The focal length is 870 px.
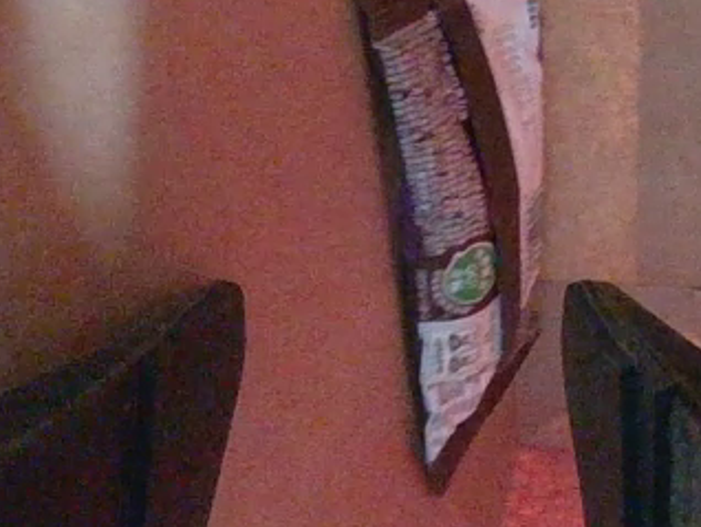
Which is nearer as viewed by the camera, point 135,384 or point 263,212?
point 135,384

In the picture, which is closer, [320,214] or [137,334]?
[137,334]

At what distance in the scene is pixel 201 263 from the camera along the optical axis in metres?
0.137

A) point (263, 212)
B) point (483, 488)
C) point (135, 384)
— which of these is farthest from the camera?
point (483, 488)

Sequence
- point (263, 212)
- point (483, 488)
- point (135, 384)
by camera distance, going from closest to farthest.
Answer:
point (135, 384)
point (263, 212)
point (483, 488)

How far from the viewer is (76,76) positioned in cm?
11.0

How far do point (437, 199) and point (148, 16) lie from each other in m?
0.088

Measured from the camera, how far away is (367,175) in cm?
17.9

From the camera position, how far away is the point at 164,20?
0.122 m

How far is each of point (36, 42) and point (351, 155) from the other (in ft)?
0.251

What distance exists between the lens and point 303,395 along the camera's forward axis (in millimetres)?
169

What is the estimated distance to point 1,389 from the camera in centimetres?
11.0

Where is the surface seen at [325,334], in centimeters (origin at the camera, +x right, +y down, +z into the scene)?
(-0.5, 1.4, 17.3)

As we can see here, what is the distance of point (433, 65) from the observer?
0.584 feet

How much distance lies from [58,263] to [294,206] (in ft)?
0.172

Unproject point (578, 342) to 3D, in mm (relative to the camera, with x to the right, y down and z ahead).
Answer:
(38, 13, 143)

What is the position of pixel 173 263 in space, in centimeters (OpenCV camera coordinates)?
(-2.6, 0.0, 13.1)

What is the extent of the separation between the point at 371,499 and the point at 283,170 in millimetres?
88

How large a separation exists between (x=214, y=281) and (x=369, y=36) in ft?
0.192

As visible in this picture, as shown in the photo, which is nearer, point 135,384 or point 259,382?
point 135,384

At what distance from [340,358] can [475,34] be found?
2.99 inches

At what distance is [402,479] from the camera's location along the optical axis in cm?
21.7

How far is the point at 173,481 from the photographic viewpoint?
0.398 ft
